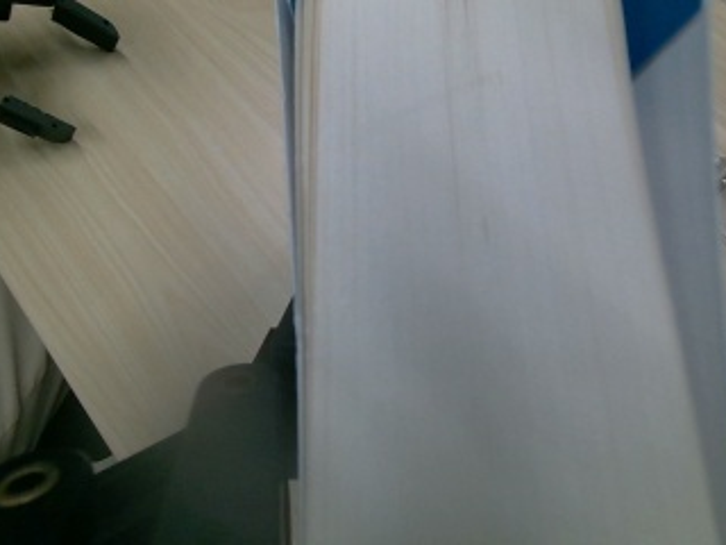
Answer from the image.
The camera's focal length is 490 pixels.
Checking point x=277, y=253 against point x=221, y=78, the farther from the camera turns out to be point x=221, y=78.
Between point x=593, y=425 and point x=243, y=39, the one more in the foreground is point x=593, y=425.
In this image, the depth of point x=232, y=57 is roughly 364 millimeters.
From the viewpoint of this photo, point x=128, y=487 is 64 millimeters away.
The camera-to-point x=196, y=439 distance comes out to 69 millimeters.
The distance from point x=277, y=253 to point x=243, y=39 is 174 millimeters.
